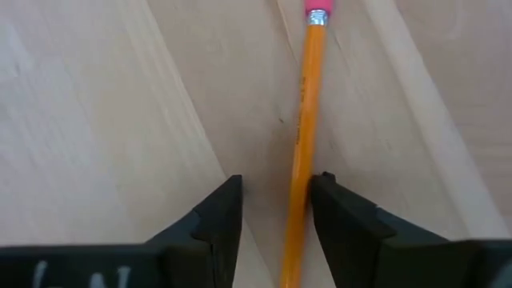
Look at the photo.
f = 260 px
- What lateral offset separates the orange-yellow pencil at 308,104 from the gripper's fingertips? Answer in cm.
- right 0.9cm
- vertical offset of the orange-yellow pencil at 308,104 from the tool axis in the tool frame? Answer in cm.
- up 3.5cm
